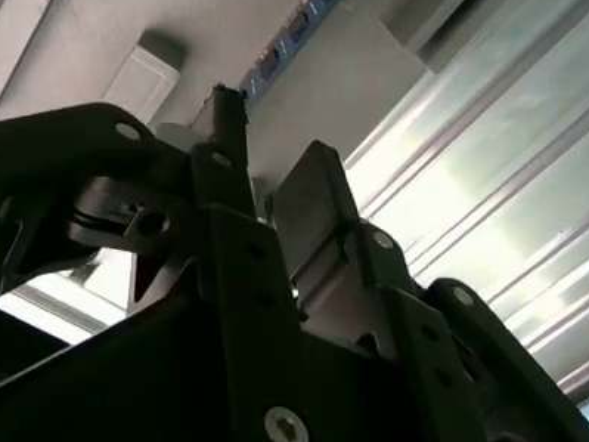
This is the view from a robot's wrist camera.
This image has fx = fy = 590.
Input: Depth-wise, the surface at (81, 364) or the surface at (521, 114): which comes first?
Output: The surface at (81, 364)
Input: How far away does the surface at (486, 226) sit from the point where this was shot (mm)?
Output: 260 mm
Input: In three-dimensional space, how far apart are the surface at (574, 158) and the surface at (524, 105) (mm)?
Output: 35 mm
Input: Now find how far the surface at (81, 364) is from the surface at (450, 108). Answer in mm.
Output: 188 mm
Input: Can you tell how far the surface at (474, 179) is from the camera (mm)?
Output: 245 mm
